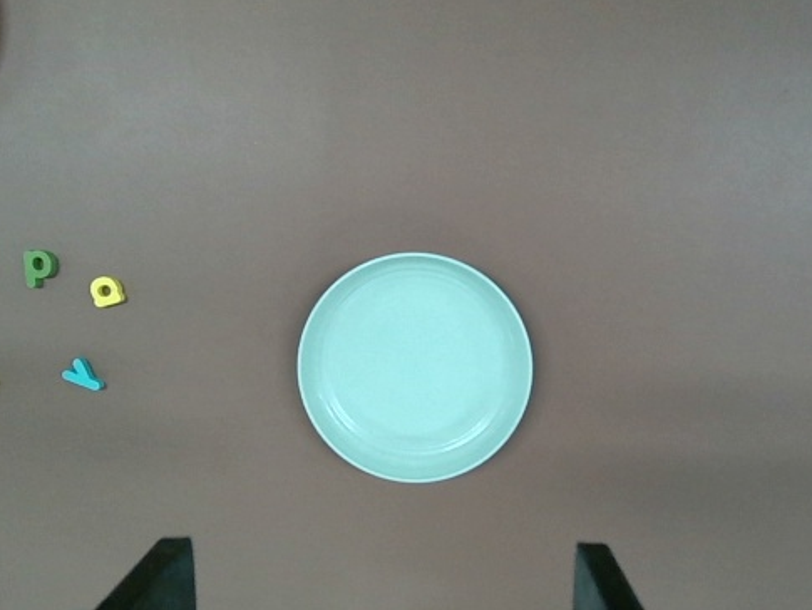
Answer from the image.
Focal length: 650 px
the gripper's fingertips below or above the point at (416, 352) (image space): below
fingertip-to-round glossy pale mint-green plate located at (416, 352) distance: 15.8 in
